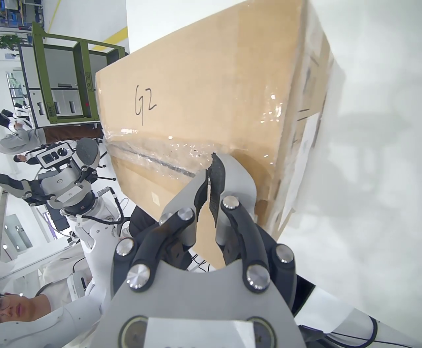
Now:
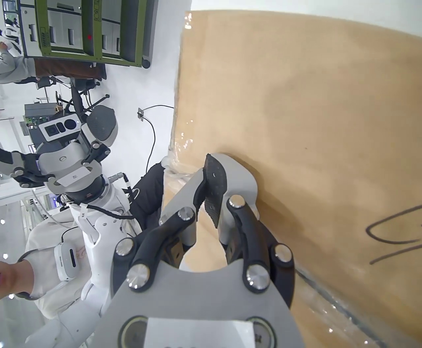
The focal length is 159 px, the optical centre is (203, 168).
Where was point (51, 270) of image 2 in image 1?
[66, 299]
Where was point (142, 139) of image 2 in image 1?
hidden
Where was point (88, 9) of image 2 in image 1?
[83, 84]
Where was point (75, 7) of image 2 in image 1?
[73, 84]
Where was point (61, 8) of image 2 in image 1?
[61, 87]
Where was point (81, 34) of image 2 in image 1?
[80, 103]
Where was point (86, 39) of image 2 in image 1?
[84, 107]
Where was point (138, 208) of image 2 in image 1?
[138, 230]
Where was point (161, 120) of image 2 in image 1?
hidden
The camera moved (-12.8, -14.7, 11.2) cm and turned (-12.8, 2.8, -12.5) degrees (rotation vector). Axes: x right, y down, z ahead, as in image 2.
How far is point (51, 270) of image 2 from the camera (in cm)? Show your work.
Same point in image 1: (66, 299)
Lens distortion: too large to triangulate
Depth by eye: about 62.0 cm
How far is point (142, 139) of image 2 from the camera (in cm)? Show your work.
Same point in image 1: hidden, so can't triangulate
Depth by eye: about 192.2 cm
